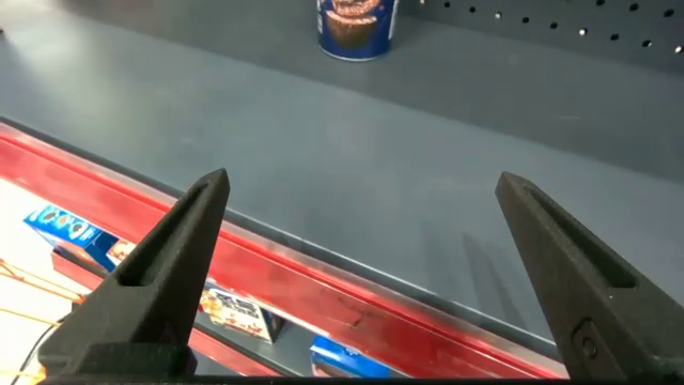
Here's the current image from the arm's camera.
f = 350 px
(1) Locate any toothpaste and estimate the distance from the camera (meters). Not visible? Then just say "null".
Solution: null
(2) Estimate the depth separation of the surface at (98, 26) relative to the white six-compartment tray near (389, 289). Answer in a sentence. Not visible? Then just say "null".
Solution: null
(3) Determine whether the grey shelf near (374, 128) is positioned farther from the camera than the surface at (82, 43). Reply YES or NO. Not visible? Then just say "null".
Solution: NO.
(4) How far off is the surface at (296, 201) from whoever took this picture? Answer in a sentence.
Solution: Measured from the camera, the surface at (296, 201) is 0.191 metres away.
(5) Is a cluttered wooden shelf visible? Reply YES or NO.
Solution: NO.
